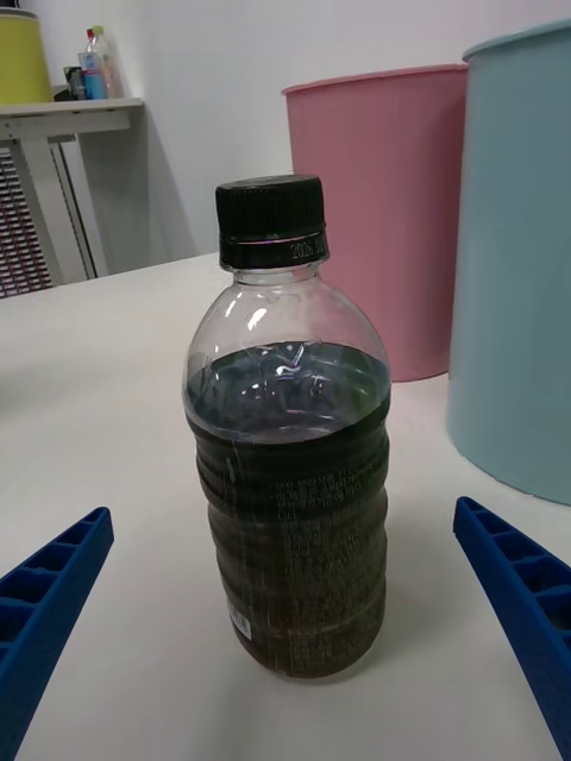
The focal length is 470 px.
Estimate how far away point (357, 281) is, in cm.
35.9
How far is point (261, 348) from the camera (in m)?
0.133
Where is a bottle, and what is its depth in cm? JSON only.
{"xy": [286, 402], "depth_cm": 12.9}
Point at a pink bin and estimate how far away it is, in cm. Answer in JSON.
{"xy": [387, 164], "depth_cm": 30.9}
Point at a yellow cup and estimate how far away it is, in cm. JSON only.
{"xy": [23, 62], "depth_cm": 131.3}
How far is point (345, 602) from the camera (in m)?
0.166
